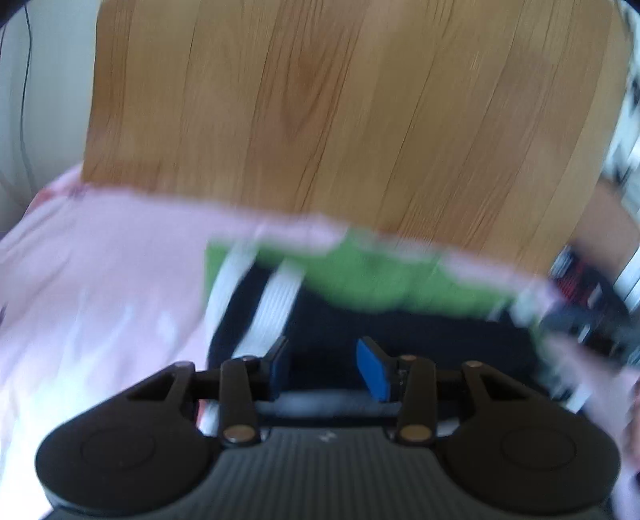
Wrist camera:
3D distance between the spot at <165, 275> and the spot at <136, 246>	5.5 cm
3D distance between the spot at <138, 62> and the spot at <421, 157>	36.3 cm
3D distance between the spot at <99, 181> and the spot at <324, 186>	30.0 cm
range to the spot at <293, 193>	34.9 cm
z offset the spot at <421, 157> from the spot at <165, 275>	9.6 cm
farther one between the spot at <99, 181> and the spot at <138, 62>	the spot at <99, 181>
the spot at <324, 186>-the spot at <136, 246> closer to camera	the spot at <136, 246>
